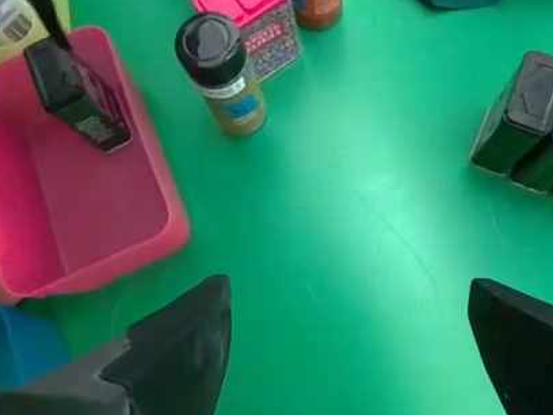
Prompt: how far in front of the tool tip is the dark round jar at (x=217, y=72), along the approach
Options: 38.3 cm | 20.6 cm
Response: 20.6 cm

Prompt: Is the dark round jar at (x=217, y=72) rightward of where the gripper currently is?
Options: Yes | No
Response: No

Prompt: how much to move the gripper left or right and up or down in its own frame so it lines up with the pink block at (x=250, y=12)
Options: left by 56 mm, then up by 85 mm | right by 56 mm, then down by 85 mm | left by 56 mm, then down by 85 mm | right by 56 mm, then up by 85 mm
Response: left by 56 mm, then up by 85 mm

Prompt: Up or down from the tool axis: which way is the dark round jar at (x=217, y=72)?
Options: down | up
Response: up

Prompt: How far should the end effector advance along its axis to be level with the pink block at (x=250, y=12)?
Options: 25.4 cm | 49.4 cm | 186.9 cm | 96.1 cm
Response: 25.4 cm

